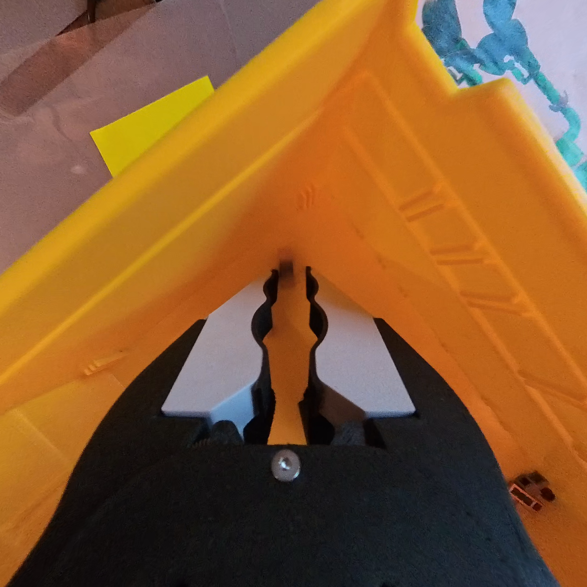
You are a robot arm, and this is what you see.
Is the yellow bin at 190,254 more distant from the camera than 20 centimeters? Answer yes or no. No
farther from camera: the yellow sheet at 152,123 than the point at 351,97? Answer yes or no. Yes
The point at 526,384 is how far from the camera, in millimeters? ~112 millimeters
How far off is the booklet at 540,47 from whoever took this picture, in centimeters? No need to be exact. ~14 centimeters
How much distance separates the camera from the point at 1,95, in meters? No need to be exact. ~0.14 meters
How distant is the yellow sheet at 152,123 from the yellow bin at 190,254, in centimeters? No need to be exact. ~11 centimeters
